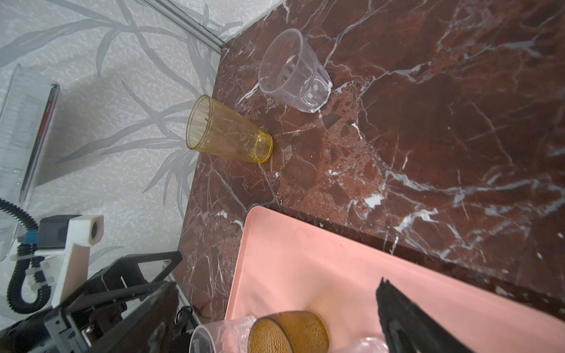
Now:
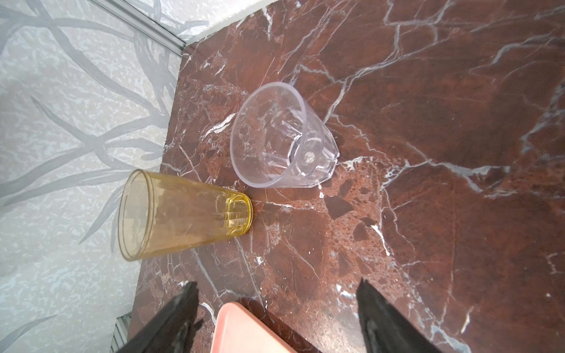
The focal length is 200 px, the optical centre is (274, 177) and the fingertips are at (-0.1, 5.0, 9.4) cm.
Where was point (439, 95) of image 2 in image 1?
[394, 31]
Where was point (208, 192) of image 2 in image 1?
[245, 124]
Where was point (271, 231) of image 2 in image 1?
[286, 151]
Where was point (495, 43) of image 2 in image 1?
out of view
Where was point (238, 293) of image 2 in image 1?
[261, 203]
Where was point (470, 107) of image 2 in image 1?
[410, 33]
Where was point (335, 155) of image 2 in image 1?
[329, 85]
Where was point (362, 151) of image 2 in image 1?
[347, 78]
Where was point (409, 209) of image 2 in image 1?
[374, 106]
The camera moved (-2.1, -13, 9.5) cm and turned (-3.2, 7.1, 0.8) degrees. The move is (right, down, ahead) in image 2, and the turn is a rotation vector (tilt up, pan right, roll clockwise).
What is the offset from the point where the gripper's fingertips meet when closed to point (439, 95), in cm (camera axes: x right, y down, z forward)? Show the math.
In image 1: (394, 31)
Lens distortion: small
With the camera's turn undone = (394, 31) rotated by (3.2, -7.1, -0.8) degrees = (365, 22)
Shift in x = 365 - 439 = -74 px
Pixels from centre = 365 - 274 = 91 px
Depth = (focal length * move right - pixels from centre * move ahead) / shift = (200 * (-2.1) - 91 * 9.5) / (-74) = (-420 - 864.5) / (-74) = -1284.5 / (-74) = 17.4 cm
Right of the camera ~ 14.4 cm
Down from the camera ~ -6.7 cm
From the fingertips = (right, down, depth) - fingertips = (14.4, -6.7, 17.4) - (-0.1, 5.0, 9.4) = (14.5, -11.7, 8.0) cm
Is that point where the fingertips would close? no
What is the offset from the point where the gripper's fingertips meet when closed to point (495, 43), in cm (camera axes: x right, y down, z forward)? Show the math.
In image 1: out of view, so can't triangulate
Estimated depth ~ 15.3 cm
Right of the camera ~ 16.9 cm
Down from the camera ~ -9.7 cm
From the fingertips = (right, down, depth) - fingertips = (16.9, -9.7, 15.3) - (-0.1, 5.0, 9.4) = (17.0, -14.7, 5.9) cm
Is that point where the fingertips would close? no
